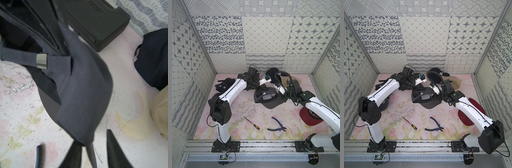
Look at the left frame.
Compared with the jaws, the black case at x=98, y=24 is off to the right.
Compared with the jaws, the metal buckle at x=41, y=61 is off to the left.
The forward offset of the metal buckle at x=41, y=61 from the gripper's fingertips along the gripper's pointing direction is 3.5 cm.
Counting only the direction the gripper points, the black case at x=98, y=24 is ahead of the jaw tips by 31.7 cm.
